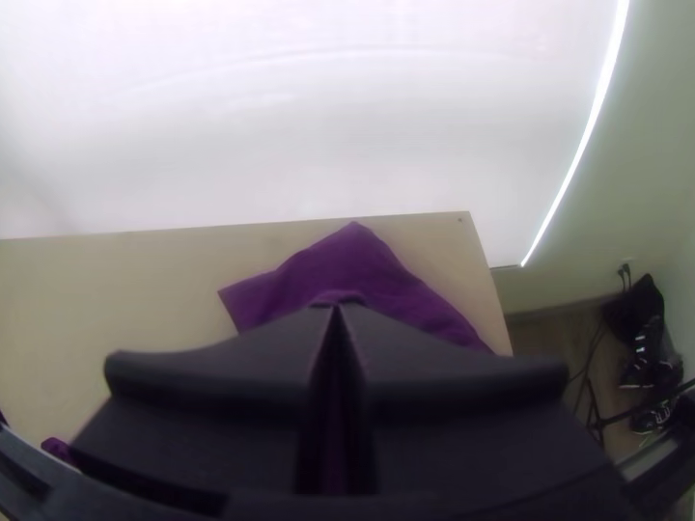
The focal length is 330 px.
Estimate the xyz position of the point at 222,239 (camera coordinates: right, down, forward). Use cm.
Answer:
(-20.1, -3.0, 50.7)

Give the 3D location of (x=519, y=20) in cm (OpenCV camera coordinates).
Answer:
(26.7, -35.0, 35.1)

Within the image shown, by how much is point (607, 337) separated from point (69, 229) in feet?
6.804

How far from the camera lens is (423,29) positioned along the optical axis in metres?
0.381

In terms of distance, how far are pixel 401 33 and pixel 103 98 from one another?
20.78 inches

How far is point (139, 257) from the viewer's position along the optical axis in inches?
19.39

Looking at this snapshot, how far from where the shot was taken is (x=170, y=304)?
44.0cm

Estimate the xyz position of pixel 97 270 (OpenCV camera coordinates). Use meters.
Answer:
(-0.451, 0.033, 0.479)

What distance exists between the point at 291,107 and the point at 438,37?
0.260m

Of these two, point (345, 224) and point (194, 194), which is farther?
point (194, 194)

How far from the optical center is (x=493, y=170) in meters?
0.605

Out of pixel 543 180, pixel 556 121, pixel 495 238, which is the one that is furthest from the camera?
pixel 495 238

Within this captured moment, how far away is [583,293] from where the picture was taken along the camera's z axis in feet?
3.595

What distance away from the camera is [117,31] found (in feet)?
1.075

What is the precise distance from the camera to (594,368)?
3.497 feet

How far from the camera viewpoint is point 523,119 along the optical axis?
50.2 cm

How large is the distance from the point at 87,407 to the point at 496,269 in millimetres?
1014

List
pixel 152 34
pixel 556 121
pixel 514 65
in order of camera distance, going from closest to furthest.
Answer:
pixel 152 34, pixel 514 65, pixel 556 121

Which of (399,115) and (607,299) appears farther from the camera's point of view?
(607,299)

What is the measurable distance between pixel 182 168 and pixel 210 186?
0.071 m

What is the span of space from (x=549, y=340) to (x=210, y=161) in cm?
136.3

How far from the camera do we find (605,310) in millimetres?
1181

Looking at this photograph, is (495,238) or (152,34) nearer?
(152,34)
